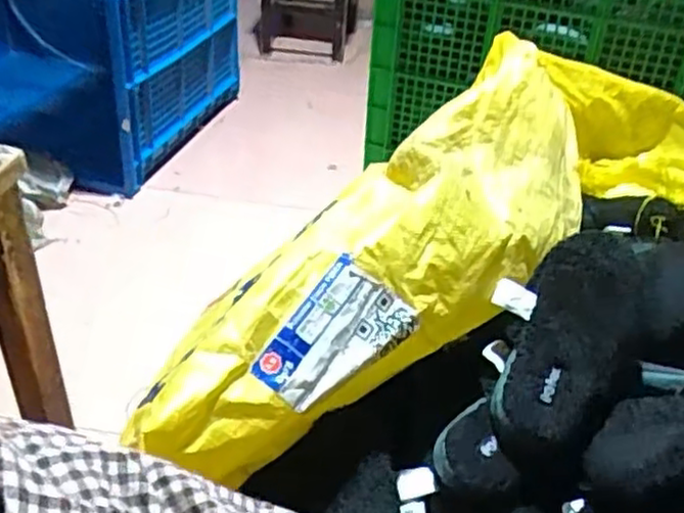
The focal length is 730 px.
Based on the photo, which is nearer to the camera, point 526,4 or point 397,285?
point 397,285

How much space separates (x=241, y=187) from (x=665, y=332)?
984 mm

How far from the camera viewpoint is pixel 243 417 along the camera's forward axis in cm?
56.0

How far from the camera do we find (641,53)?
1.06 meters

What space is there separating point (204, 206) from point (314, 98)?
1.719ft

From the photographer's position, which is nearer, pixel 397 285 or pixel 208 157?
pixel 397 285

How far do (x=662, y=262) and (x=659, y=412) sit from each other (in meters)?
0.22

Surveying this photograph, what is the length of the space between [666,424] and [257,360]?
0.34m

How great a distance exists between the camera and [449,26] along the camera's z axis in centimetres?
115.2

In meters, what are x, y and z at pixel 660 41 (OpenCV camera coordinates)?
(0.458, -0.309, 1.029)

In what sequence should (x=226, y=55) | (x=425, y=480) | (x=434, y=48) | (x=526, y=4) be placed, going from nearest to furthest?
(x=425, y=480) < (x=526, y=4) < (x=434, y=48) < (x=226, y=55)

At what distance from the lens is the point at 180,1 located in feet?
4.82

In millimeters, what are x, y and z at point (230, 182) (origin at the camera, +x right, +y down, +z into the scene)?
(-234, -156, 1548)

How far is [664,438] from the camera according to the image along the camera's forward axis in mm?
579

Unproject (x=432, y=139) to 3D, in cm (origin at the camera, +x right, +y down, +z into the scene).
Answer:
(9.2, -11.9, 73.7)

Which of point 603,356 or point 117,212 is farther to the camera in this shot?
point 117,212

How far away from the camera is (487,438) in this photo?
642mm

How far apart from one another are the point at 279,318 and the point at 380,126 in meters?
0.77

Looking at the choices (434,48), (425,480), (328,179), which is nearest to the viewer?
(425,480)

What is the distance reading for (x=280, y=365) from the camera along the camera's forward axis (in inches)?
22.83

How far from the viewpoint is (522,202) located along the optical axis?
71.2cm

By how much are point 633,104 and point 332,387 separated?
24.27 inches

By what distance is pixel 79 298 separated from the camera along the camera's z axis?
123.0cm
